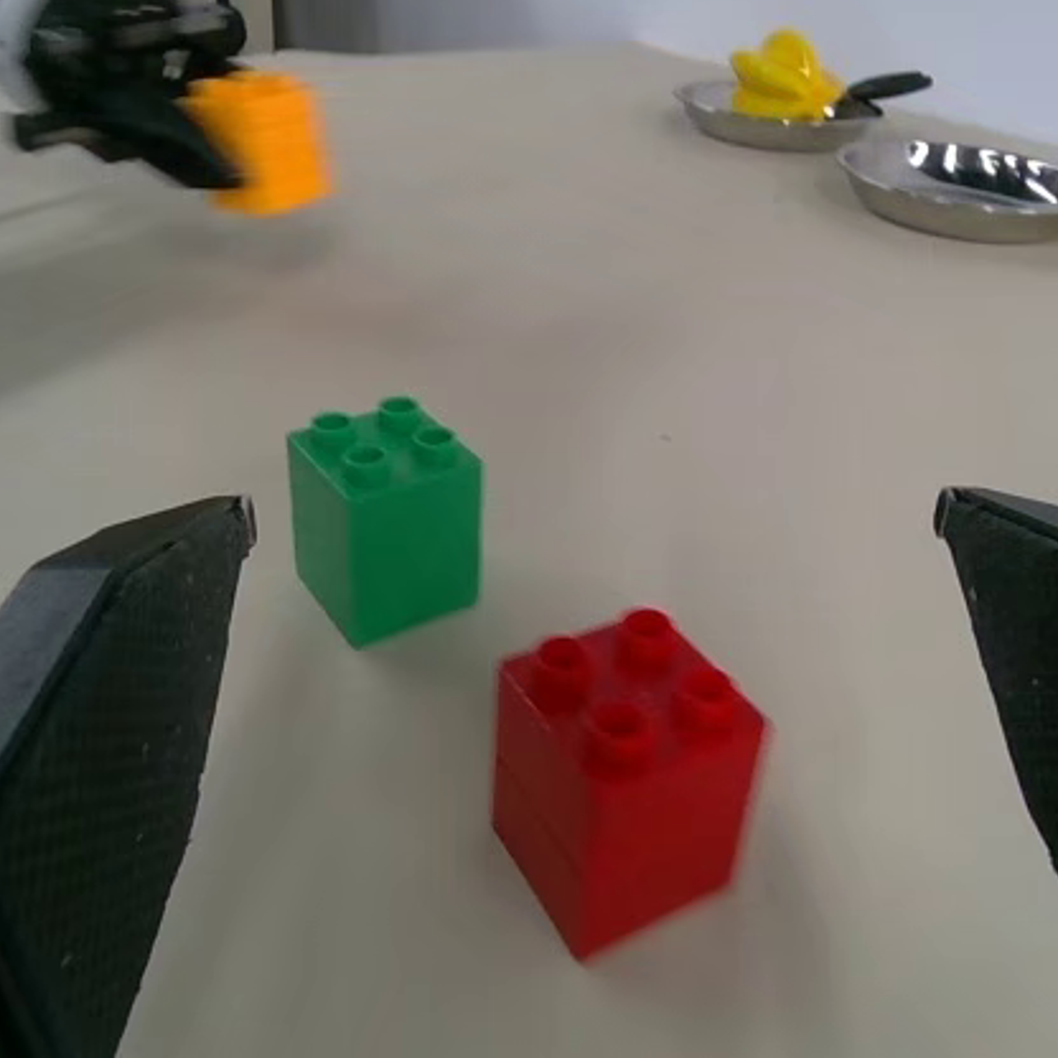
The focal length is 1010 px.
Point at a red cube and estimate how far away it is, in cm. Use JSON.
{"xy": [629, 746], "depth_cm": 14.4}
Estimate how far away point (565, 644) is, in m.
0.164
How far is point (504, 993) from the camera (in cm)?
15.4
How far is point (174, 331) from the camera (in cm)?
35.2
